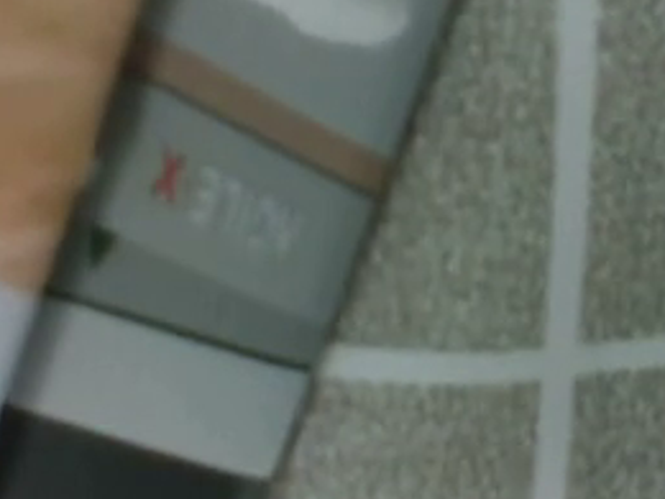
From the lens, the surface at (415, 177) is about 12.0 cm away.
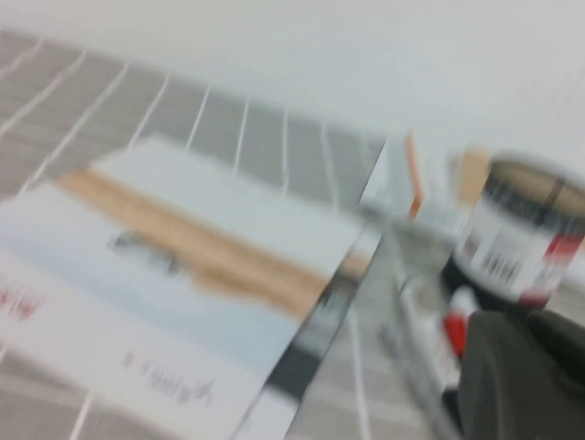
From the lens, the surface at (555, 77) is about 75.9 cm away.
